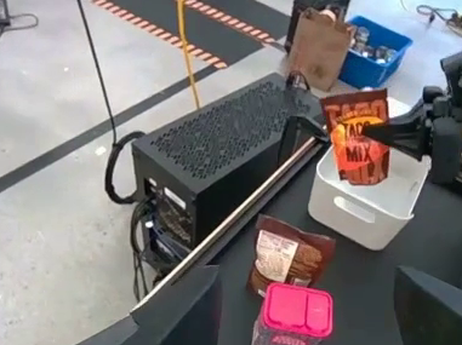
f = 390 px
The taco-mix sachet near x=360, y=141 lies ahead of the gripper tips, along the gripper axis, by 39.8 centimeters.
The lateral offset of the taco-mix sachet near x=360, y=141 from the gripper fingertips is 10.0 centimeters to the right.
